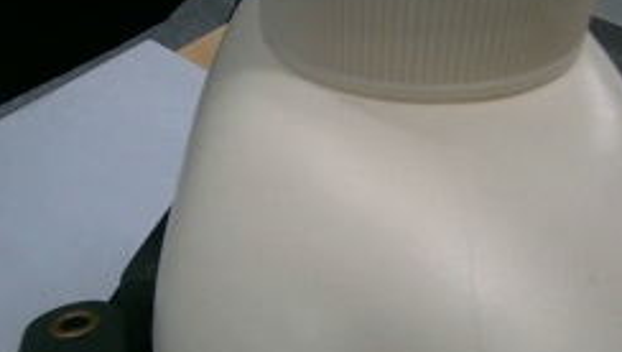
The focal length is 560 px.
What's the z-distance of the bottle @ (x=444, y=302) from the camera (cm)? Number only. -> 5.9
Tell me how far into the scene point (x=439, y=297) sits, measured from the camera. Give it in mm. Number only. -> 60
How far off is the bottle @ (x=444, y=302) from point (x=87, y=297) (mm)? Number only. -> 268
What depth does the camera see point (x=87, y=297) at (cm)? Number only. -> 28.8
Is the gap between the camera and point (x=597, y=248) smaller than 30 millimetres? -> no
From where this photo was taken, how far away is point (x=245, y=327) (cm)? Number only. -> 6.4
